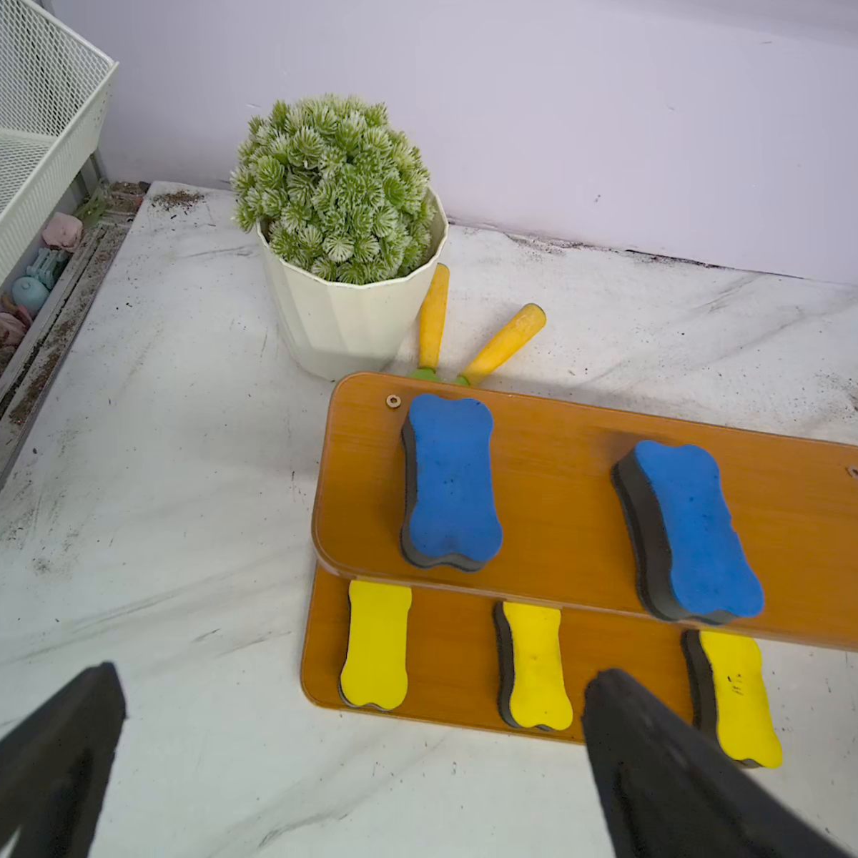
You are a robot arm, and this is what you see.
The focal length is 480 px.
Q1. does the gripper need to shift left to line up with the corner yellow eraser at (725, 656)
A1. Nope

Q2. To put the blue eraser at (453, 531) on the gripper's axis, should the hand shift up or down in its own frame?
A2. Down

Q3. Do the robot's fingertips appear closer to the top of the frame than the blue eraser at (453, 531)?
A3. Nope

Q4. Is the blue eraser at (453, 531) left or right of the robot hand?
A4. Right

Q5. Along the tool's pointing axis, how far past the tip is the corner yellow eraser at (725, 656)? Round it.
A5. 15 centimetres

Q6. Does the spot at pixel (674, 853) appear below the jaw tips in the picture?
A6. Yep

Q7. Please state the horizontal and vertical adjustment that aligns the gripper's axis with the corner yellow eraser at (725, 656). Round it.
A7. 23 centimetres to the right, 17 centimetres down

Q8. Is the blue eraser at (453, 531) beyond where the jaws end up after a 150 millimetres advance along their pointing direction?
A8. Nope

